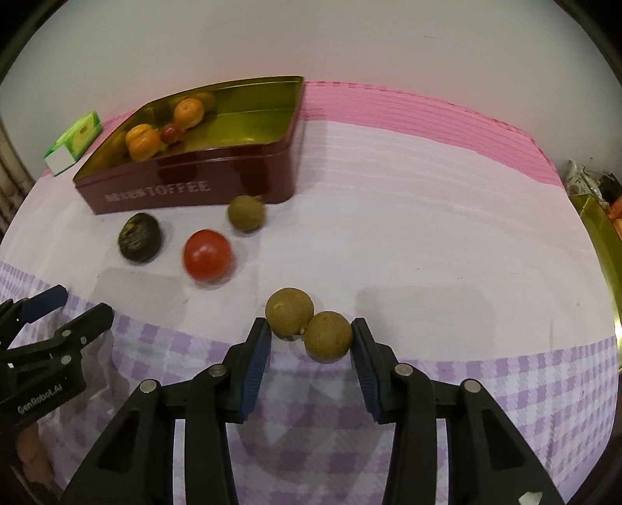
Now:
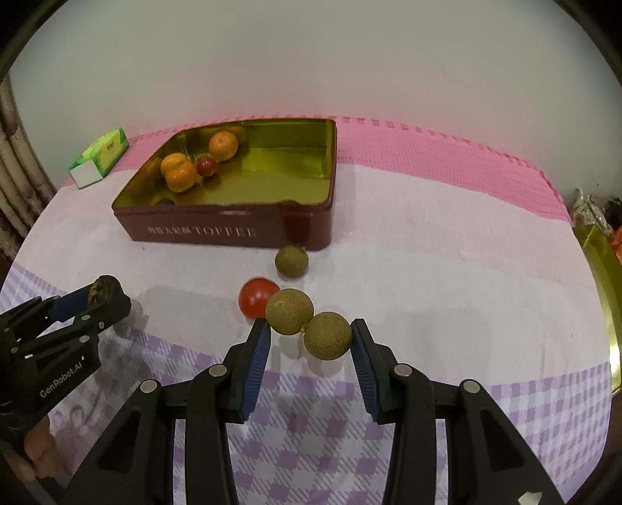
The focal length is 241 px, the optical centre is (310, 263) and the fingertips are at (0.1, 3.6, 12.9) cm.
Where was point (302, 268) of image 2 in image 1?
[257, 220]
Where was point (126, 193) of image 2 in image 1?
[89, 167]
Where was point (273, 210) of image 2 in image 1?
[226, 157]
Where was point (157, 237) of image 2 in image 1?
[115, 206]
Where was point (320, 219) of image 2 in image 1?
[277, 163]
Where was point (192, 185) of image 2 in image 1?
[155, 152]
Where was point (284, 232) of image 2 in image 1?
[240, 183]
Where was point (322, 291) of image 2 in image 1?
[284, 247]
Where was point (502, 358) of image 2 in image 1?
[508, 327]
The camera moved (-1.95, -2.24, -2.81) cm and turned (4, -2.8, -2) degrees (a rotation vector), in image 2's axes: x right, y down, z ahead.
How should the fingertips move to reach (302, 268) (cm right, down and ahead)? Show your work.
Match in image 1: (257, 220)
Lens distortion: small
Corrected for the turn = (257, 220) rotated by (-4, 2.8, 2) degrees = (271, 236)
Disparity in y = 236 - 268 = -32 px
Pixels from centre = 236 - 263 = -27 px
Depth = (focal length * move down - pixels from centre * move ahead) / disparity = (241 * (-2.24) - (-27) * (-2.81)) / (-32) = (-539.84 - 75.87) / (-32) = -615.71 / (-32) = 19.2 cm
Right of the camera = (x - centre x) * depth / focal length = (302 - 310) * 19.2 / 241 = -0.6 cm
Down from the camera = (y - centre y) * depth / focal length = (268 - 263) * 19.2 / 241 = 0.4 cm
From the fingertips = (right, down, depth) - fingertips = (-0.6, 0.4, 19.2) - (0.1, 3.6, 12.9) = (-0.7, -3.2, 6.3) cm
Between the fingers? no
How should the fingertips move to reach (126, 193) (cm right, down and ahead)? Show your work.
Match in image 1: (89, 167)
Lens distortion: too large to triangulate
Estimated depth ≈ 20.9 cm
Right of the camera ≈ -21.4 cm
Down from the camera ≈ -8.2 cm
From the fingertips = (right, down, depth) - fingertips = (-21.4, -8.2, 20.9) - (0.1, 3.6, 12.9) = (-21.5, -11.8, 8.0) cm
Between the fingers? no
